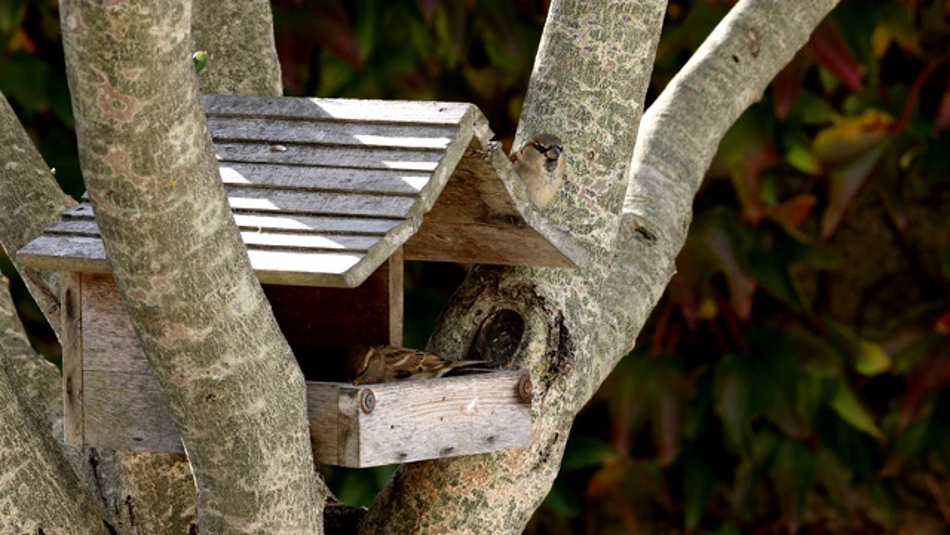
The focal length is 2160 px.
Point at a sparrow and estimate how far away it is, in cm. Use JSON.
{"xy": [397, 364], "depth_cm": 198.9}
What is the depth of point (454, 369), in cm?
203.0
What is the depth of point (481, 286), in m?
2.100
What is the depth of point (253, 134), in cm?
205.3
